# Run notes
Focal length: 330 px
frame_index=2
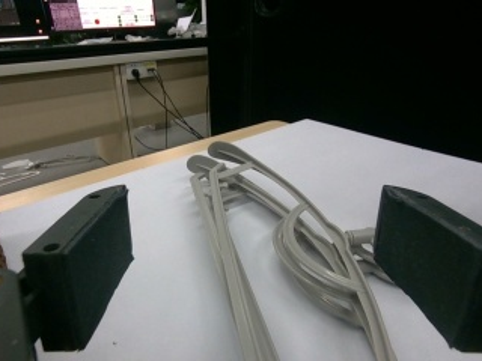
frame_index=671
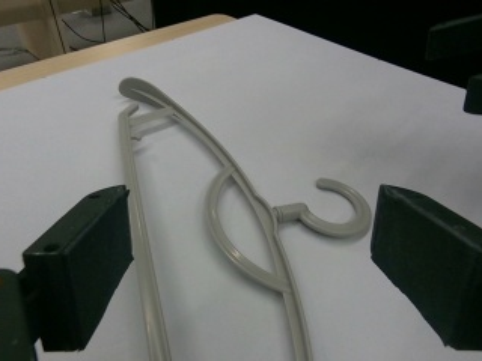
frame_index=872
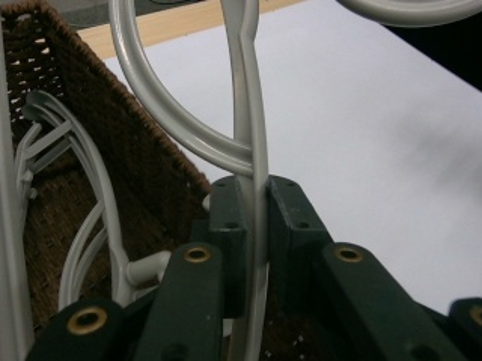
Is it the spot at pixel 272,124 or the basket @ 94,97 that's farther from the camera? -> It's the spot at pixel 272,124.
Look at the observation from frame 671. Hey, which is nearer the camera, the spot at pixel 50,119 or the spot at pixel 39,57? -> the spot at pixel 50,119
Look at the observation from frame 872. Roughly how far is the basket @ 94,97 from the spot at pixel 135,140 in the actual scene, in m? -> Looks like 0.06 m.
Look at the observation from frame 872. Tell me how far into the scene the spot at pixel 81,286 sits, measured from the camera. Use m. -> Estimated at 0.25 m.
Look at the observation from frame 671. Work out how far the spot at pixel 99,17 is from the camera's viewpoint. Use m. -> Looks like 2.21 m.
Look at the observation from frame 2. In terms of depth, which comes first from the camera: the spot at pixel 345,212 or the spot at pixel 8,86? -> The spot at pixel 345,212 is the nearer one.
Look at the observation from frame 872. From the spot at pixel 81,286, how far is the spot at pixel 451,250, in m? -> About 0.39 m, straight-line.
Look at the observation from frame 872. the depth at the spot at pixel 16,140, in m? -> Roughly 0.31 m.
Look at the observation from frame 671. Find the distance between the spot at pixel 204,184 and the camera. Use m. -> The depth is 0.28 m.
